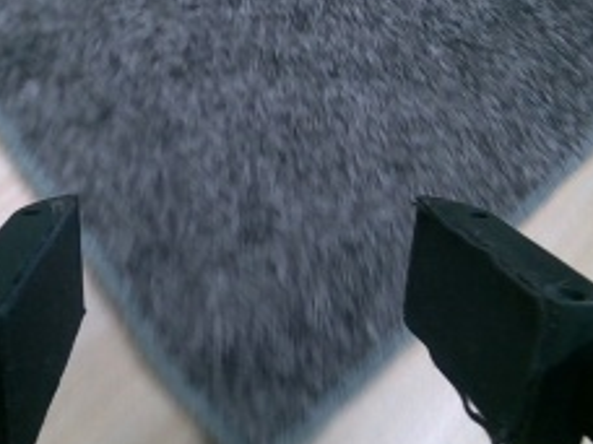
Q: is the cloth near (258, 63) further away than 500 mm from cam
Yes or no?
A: no
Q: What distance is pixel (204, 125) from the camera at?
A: The camera is 200 mm from pixel (204, 125).
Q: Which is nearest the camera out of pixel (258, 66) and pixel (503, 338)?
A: Looks like pixel (503, 338).
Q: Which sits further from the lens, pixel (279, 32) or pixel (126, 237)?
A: That would be pixel (279, 32).
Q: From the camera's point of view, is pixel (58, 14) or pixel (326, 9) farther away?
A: The farther one is pixel (326, 9).
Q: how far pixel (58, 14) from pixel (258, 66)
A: Estimated: 84 mm.
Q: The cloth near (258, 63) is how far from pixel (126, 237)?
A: 91 mm or so.
